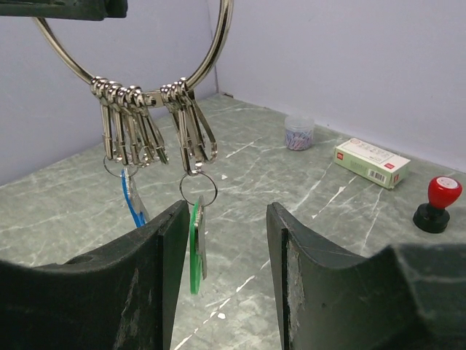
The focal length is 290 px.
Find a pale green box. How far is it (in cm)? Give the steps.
Location: (379, 165)
Edges: (335, 149), (405, 177)
Apparent size = √((405 - 335)² + (177 - 149)²) = 75 px
Actual size ≈ 12.3 cm
Depth = focal length × actual size / apparent size = 290 × 12.3 / 75 = 47.6 cm
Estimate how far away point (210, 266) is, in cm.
37.7
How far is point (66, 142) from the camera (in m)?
0.64
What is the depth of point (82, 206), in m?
0.49
